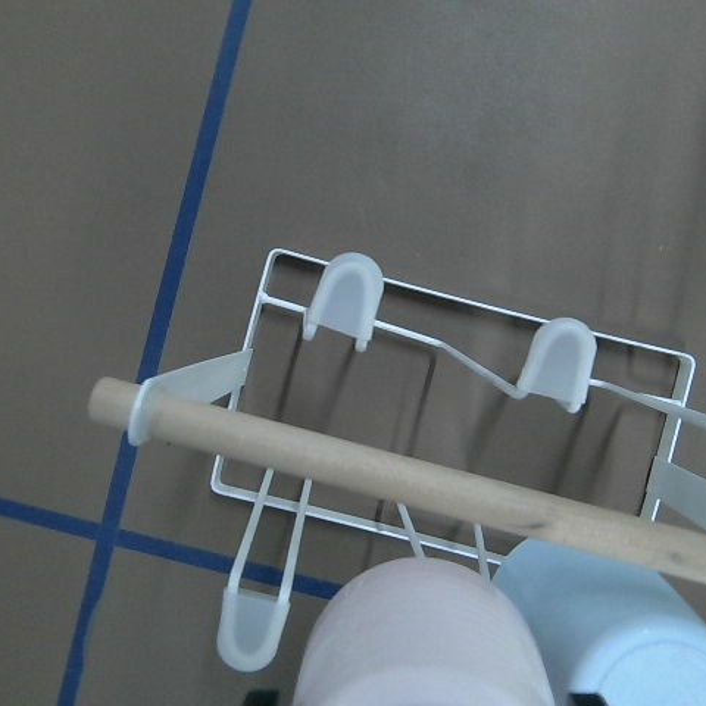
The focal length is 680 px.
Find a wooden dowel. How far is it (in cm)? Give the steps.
Pixel: (290, 449)
Opposite edges: (488, 526), (500, 480)
Size in pixels = sqrt((500 - 488)^2 + (526 - 480)^2) = 48 px
Real size ≈ 1.3 cm
Depth = focal length * real size / size in pixels = 680 * 1.3 / 48 = 18.4 cm
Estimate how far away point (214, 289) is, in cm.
36.5
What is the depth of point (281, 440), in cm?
19.3
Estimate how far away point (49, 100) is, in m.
0.362
